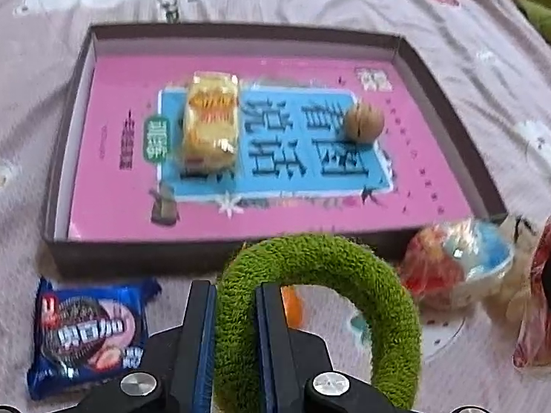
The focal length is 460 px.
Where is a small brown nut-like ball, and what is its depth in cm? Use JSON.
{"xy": [364, 118], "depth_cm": 33.4}
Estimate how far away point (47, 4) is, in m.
0.44
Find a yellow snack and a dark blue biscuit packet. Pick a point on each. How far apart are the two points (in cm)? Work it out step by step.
Yellow snack: at (211, 98), depth: about 32.7 cm
Dark blue biscuit packet: at (88, 332), depth: about 21.1 cm
Difference across the image: about 14.5 cm
Depth difference = 32.7 - 21.1 = 11.6 cm
Distance = sqrt(difference across the image^2 + depth difference^2) = sqrt(14.5^2 + 11.6^2) = 18.6 cm
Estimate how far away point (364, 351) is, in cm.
23.2
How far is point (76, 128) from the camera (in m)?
0.31
